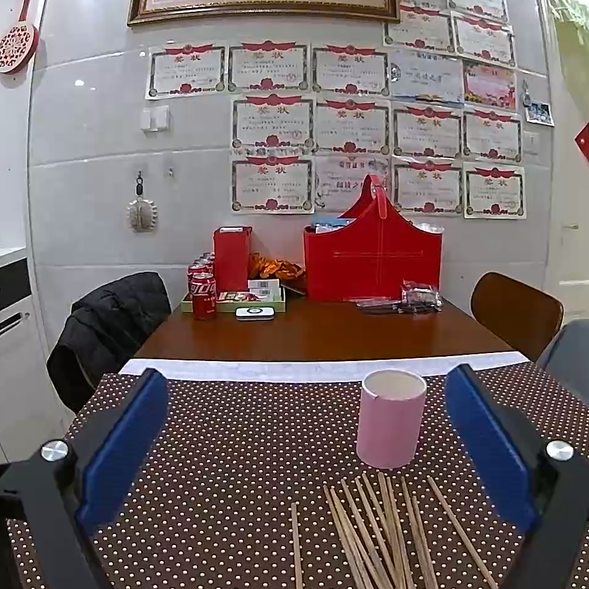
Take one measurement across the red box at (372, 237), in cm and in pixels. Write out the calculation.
Actual span ≈ 41.6 cm
Edge pixels: (304, 240), (441, 234)
Span in the image = √((441 − 304)² + (240 − 234)²) = 137 px
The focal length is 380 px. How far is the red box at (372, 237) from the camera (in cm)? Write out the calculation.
Distance = focal length × actual span / span in the image = 380 × 41.6 / 137 = 115.4 cm
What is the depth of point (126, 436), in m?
0.09
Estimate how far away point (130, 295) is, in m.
0.93
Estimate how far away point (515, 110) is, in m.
1.23
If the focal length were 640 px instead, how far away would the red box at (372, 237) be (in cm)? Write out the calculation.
Distance = focal length × actual span / span in the image = 640 × 41.6 / 137 = 194.3 cm
